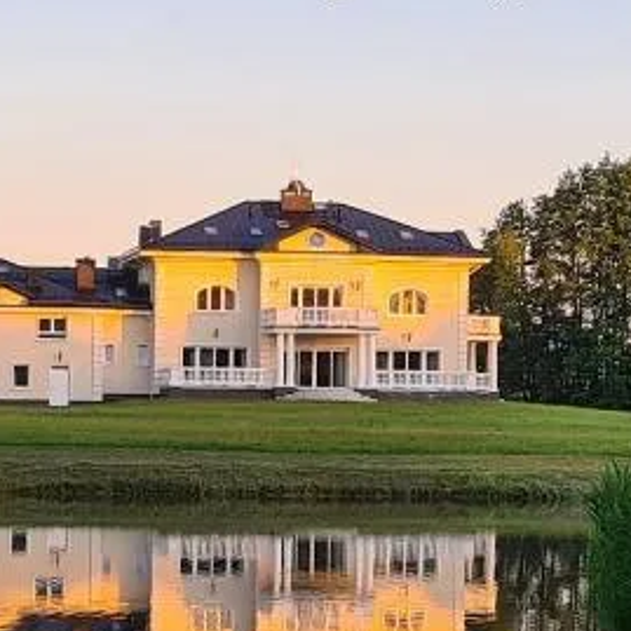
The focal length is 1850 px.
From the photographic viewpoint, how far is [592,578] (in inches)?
682

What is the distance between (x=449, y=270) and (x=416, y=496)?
32693 millimetres

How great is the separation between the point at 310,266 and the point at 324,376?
14.7 ft

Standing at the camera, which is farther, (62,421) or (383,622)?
(62,421)

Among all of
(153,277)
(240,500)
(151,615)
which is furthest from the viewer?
(153,277)

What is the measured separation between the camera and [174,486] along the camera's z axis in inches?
1477

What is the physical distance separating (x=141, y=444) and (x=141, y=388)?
79.6 feet

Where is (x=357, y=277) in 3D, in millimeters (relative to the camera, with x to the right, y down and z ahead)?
(1551, -1379, 69220)

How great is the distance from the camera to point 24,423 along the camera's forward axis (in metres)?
49.8

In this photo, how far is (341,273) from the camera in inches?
2716

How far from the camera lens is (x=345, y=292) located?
69024mm

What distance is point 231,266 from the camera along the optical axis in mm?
69275

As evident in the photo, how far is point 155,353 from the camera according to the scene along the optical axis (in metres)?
68.5

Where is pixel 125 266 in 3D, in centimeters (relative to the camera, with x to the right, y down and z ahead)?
(-767, -200, 7473)

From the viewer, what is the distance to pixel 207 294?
226 feet

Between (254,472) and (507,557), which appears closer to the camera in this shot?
(507,557)

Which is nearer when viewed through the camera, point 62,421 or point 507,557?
point 507,557

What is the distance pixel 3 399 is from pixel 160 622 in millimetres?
49742

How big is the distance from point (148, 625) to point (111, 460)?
21835 mm

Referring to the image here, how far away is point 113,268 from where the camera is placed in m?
75.7

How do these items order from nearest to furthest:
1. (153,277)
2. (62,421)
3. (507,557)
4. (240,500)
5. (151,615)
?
(151,615)
(507,557)
(240,500)
(62,421)
(153,277)

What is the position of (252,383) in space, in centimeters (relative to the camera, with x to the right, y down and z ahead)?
(-232, 249, 6802)

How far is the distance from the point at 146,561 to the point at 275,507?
1097 centimetres
